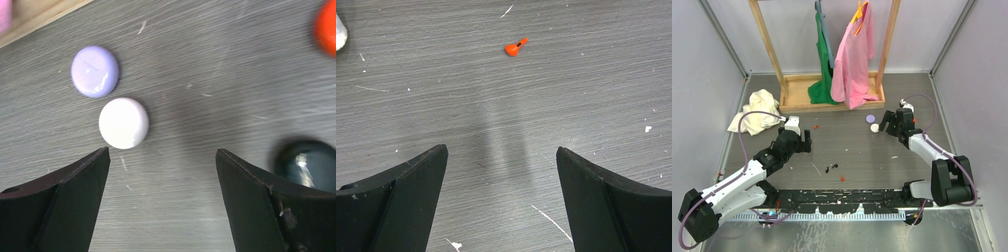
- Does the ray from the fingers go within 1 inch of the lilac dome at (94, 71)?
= No.
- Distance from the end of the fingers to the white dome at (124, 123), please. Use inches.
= 2.4
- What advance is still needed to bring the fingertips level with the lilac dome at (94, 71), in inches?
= 3.2
